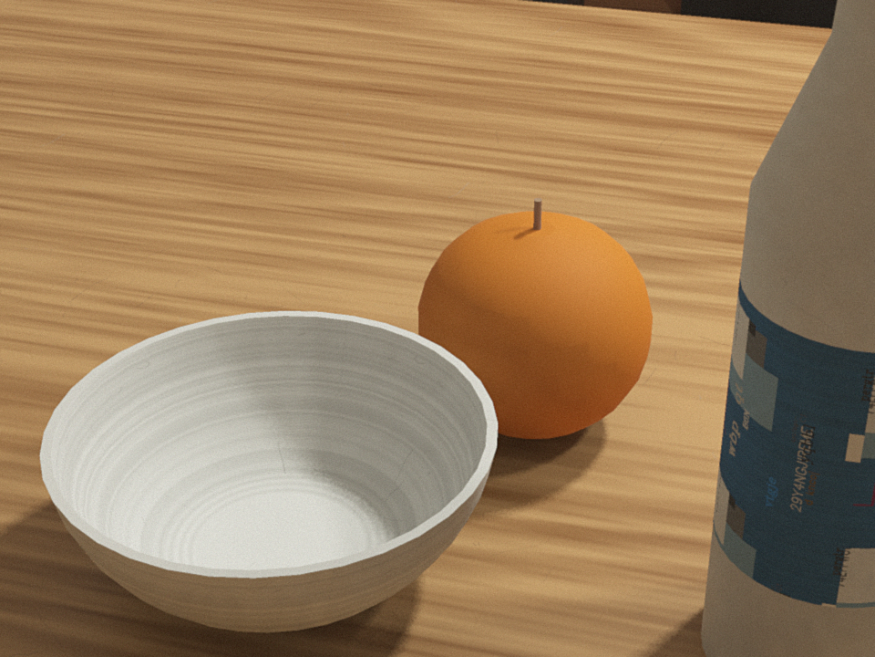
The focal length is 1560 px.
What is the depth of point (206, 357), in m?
0.495
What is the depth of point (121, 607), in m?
0.450
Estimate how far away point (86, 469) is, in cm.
45.8
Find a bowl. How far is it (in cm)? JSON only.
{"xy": [271, 465], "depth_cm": 49.6}
